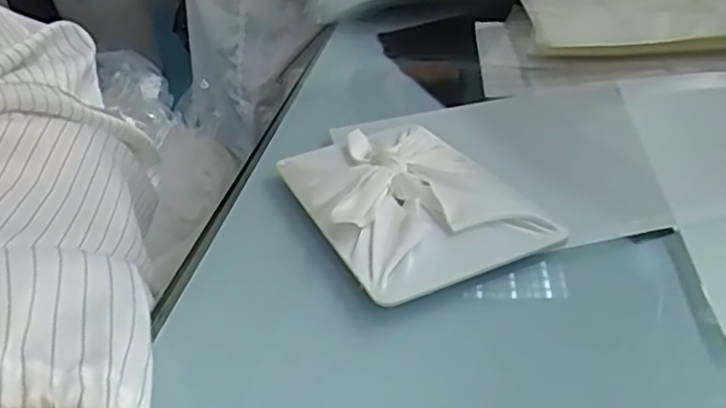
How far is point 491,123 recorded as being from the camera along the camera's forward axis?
0.300 metres

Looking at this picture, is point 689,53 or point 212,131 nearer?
point 689,53

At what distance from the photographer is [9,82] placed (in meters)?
0.256

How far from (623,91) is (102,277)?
0.257 meters

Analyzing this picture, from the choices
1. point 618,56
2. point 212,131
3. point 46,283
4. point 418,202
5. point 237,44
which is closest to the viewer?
point 46,283

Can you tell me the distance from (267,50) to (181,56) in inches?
65.88

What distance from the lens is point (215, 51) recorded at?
101.8 centimetres

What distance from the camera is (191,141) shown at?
82.4 cm

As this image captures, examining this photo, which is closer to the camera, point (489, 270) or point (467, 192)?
point (489, 270)

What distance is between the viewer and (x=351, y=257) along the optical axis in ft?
0.701

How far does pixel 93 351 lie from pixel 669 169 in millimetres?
281

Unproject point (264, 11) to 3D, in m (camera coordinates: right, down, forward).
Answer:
(-0.146, -0.286, 0.967)

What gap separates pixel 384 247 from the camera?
0.213m

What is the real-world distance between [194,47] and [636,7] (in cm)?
86.2

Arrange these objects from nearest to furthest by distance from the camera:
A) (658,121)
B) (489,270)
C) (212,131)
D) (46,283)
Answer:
(46,283) → (489,270) → (658,121) → (212,131)

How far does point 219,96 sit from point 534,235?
0.893 m

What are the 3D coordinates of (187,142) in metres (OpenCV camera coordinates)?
(-0.223, -0.079, 0.826)

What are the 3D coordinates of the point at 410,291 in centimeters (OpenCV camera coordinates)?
(1.4, 2.6, 19.6)

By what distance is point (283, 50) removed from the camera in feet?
3.174

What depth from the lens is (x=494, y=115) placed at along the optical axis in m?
0.311

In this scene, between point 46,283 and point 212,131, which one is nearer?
point 46,283

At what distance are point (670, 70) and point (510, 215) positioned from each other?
6.59 inches

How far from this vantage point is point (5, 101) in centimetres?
25.3
